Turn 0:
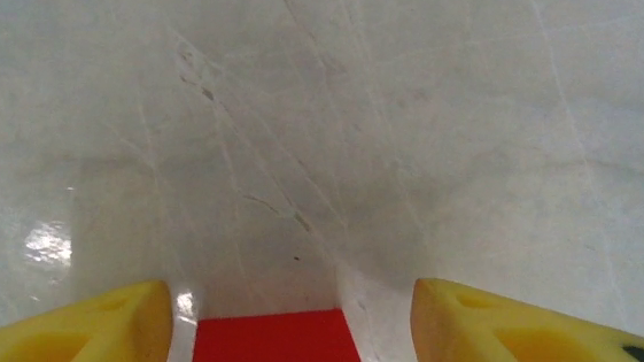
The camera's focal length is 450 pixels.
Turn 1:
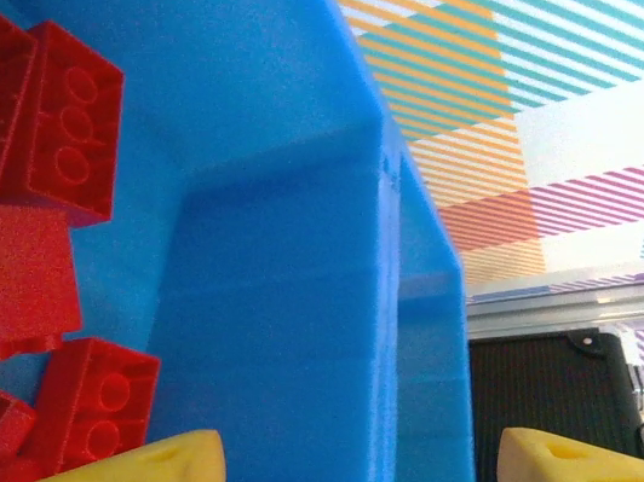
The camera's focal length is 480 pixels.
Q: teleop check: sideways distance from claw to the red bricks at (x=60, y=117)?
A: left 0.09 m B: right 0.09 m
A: A
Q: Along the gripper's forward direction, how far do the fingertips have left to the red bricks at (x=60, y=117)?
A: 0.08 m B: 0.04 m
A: A
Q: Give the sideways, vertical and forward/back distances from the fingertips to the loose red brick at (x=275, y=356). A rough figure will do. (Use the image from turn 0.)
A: Left 0.00 m, then down 0.00 m, then back 0.01 m
